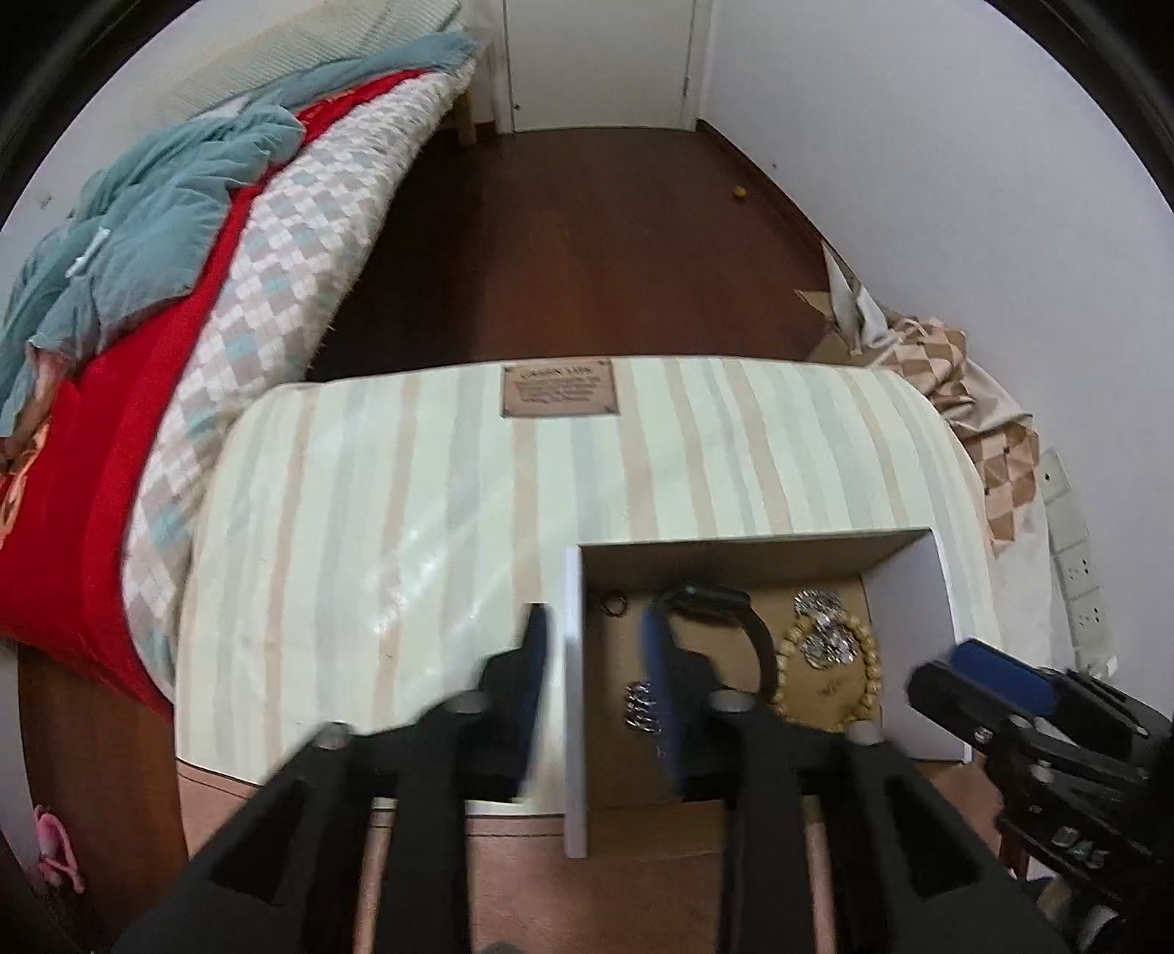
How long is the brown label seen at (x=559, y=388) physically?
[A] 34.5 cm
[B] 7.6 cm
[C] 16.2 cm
[B]
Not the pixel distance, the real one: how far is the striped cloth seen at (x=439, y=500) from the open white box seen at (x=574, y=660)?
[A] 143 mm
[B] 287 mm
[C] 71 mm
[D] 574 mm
[A]
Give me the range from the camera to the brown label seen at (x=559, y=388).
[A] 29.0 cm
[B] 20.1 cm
[A]
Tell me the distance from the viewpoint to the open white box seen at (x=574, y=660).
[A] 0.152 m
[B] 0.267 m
[A]
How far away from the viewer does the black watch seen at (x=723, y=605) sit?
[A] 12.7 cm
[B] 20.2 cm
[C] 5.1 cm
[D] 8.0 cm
[B]
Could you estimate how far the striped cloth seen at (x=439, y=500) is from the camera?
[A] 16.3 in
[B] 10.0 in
[B]
